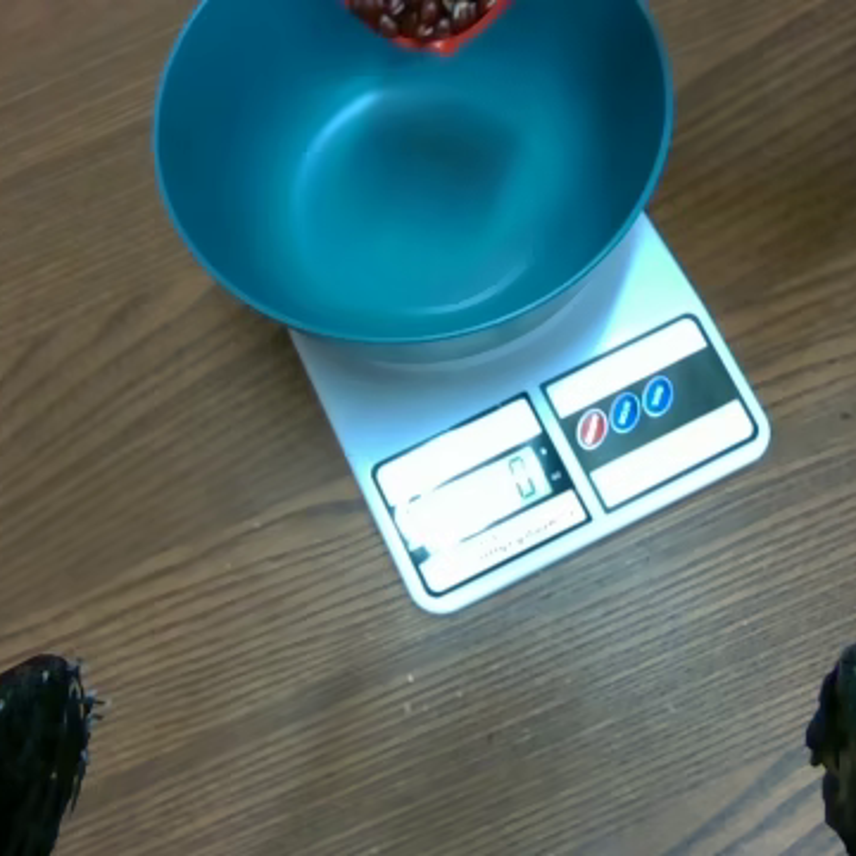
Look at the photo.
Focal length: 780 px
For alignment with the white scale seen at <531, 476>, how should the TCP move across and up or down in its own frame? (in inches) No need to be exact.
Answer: 1in right / 3in down
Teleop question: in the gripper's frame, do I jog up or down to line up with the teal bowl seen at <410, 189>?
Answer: up
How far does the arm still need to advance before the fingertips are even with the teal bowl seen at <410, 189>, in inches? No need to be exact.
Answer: 10in
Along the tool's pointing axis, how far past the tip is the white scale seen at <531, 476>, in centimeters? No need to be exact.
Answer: 19cm
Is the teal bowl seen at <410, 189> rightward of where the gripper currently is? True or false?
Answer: false
